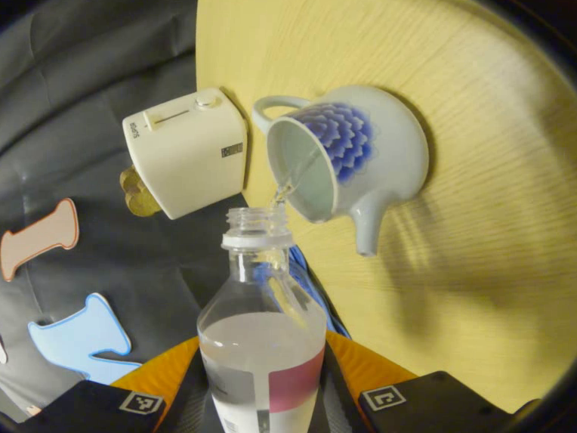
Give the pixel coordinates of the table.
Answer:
[489,180]

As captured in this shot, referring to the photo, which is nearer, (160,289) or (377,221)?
(377,221)

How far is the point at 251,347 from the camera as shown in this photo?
0.282 feet

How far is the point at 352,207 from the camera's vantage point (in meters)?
0.102

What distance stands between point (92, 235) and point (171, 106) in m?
0.369

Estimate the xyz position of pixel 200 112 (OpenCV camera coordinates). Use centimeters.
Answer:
(-10.8, -15.5, 26.9)

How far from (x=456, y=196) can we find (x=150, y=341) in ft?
1.727

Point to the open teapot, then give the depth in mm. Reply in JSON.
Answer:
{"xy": [350, 154], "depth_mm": 91}

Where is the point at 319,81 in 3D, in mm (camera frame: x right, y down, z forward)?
(25, -107, 145)

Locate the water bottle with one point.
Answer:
(261, 346)

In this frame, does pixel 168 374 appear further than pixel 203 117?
No

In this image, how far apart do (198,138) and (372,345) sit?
384 mm

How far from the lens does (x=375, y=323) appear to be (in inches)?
9.60

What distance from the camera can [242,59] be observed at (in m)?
0.204

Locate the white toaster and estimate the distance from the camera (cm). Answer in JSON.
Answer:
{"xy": [183, 151], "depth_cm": 27.0}

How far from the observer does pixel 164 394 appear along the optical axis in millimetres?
62

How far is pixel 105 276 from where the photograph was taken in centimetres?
37.7

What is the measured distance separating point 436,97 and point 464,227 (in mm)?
77

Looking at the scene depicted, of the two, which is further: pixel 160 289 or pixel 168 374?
pixel 160 289

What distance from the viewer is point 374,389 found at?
0.068 m

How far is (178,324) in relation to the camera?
0.391 meters
